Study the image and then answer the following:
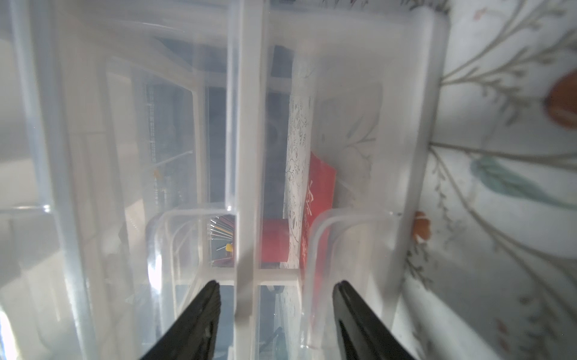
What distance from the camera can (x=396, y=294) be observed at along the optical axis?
0.091m

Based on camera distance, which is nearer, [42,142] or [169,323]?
[42,142]

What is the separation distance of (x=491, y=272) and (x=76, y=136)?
0.147 metres

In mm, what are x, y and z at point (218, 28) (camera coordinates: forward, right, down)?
(73, -22, -50)

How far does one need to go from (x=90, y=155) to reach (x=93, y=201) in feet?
0.065

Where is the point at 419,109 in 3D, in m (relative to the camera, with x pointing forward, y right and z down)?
(0.077, 0.053, -0.024)

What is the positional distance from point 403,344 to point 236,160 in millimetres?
100

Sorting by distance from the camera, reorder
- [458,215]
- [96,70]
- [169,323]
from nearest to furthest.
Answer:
[458,215] → [96,70] → [169,323]

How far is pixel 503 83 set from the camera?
0.053 metres

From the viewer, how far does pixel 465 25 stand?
0.064 m

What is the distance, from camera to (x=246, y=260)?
3.27 inches

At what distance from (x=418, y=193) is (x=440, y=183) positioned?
11 millimetres

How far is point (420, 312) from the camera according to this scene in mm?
77

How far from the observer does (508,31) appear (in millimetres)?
53

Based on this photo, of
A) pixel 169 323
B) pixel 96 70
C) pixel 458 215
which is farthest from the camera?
pixel 169 323

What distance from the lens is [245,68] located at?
0.069m

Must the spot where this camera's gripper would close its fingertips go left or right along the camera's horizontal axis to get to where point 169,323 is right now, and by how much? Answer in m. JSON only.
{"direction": "left", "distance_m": 0.071}

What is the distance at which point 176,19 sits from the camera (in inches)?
2.84

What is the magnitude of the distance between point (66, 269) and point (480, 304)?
150 millimetres

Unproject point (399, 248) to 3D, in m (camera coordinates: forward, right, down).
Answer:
(0.088, 0.052, 0.029)

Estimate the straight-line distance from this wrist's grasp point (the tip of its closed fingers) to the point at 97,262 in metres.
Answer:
0.089

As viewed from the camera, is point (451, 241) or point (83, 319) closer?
point (451, 241)

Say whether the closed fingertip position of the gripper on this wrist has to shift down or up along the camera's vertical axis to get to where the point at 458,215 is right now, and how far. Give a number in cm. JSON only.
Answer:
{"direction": "up", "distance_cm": 3.9}

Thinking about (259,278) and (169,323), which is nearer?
(259,278)

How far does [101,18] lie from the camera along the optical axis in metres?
0.073

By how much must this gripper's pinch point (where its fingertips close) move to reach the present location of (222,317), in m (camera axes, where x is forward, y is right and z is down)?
(0.043, -0.040, 0.039)
